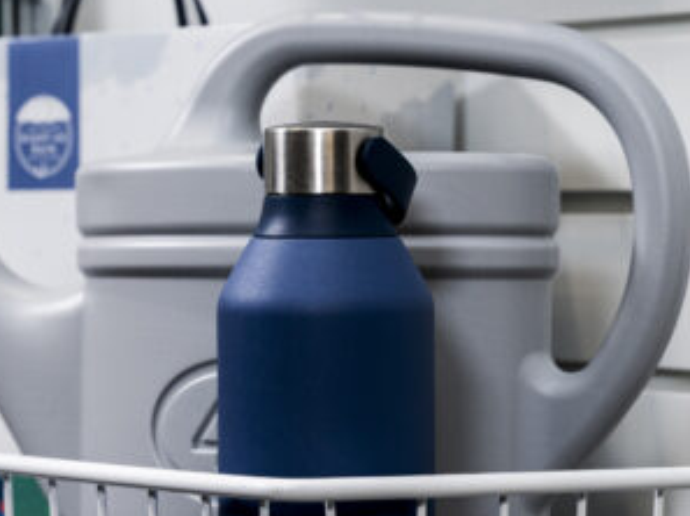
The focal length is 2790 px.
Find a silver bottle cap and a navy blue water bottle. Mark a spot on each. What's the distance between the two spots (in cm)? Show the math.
Silver bottle cap: at (317, 159), depth ≈ 108.5 cm
Navy blue water bottle: at (324, 421), depth ≈ 107.7 cm
Gap across the image ≈ 10.2 cm
Depth gap = 108.5 - 107.7 = 0.8 cm
Straight-line distance = √(gap across the image² + depth gap²) = √(10.2² + 0.8²) = 10.2 cm
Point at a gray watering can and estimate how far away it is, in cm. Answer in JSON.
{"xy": [191, 247], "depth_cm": 116.8}
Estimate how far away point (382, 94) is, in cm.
131.0
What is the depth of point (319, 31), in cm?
119.4
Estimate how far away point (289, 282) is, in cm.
108.0
